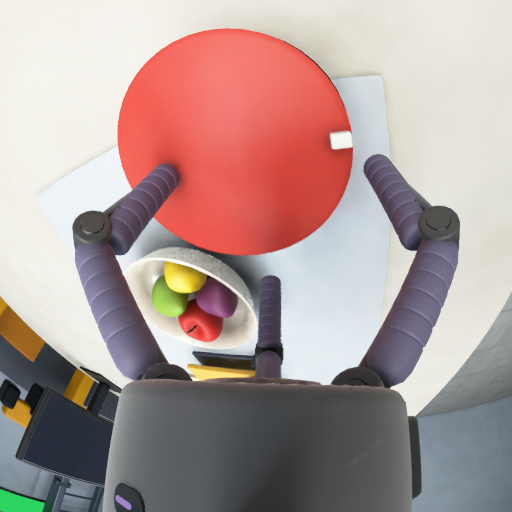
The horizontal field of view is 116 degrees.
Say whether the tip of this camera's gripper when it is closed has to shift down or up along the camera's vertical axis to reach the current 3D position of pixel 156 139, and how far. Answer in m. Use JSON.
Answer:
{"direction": "up", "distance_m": 0.029}

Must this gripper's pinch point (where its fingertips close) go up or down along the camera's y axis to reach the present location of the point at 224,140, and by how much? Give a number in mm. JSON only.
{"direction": "up", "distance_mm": 24}

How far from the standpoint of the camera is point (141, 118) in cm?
9.2

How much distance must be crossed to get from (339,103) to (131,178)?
102 millimetres

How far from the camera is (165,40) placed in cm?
12.4

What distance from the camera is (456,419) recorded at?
260.0 cm

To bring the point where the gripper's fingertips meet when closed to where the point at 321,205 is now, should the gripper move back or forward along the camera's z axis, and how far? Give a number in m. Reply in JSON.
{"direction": "back", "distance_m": 0.022}

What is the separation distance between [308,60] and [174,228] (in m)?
0.103

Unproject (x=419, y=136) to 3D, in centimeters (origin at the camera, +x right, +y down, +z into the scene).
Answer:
(11.4, -8.3, 13.8)

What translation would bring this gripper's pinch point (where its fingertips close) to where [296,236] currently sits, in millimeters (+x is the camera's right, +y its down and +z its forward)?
(13, 13, -8)

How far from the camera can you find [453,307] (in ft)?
0.771

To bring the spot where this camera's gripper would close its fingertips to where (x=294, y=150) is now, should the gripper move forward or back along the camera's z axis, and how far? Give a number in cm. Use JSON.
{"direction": "back", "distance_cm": 3.6}

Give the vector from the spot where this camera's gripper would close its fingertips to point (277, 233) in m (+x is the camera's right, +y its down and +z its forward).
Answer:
(0.004, 0.012, -0.007)

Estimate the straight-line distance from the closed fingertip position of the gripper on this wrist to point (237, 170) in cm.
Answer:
3.2

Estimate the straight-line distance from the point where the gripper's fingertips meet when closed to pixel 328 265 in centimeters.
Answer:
12.1

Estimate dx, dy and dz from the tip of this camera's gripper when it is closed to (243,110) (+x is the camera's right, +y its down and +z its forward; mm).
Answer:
(-11, -32, -43)

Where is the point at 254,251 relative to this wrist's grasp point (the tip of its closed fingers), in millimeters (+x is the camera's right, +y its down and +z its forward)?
(-7, 20, 3)

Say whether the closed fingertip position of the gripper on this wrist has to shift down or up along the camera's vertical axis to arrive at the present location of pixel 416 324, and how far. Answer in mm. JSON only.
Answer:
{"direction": "down", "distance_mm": 39}

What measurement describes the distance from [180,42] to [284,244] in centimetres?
10.2

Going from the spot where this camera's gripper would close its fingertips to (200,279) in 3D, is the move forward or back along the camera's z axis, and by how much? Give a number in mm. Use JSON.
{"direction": "forward", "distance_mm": 108}
